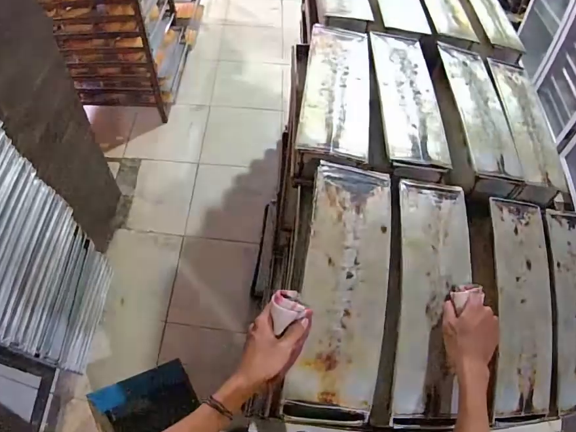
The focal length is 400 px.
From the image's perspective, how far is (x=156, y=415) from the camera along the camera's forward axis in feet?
4.656

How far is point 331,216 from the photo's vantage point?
68.5cm

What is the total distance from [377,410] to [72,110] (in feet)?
3.967

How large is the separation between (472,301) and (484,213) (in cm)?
22.6

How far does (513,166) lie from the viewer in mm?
786

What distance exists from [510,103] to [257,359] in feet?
2.730

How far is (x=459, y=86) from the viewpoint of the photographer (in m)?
0.900

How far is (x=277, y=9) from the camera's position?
254.8cm

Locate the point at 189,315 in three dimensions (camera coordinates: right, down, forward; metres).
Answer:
(-0.378, 0.396, 1.533)

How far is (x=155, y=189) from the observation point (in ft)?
6.100

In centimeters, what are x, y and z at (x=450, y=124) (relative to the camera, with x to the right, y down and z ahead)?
(37.4, -19.0, 83.3)

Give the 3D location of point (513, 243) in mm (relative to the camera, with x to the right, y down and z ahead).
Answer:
(452, 58, 702)

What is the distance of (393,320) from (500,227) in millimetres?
299

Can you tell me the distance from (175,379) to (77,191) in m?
0.798

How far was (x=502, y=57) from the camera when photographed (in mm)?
983

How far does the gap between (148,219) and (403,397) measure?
4.823 feet

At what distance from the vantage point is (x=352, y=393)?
1.841ft

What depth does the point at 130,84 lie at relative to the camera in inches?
75.97
